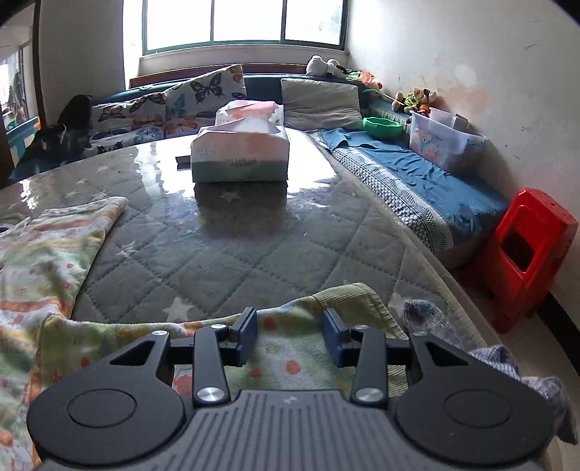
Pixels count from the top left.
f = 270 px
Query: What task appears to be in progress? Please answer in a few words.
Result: Handling a patterned cloth
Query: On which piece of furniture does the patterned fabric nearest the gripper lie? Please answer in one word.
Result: Table
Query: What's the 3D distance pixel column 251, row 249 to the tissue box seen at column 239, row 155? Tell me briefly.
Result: Best guess: 0.13 metres.
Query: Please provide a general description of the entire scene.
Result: The photo shows an indoor room with a dark, glossy table on which patterned fabric and a box of tissues rest. Behind and beside the table is cushioned seating that holds pillows, toys and a plastic container, beneath a bright window. Black gripper fingers extend into view from the bottom edge.
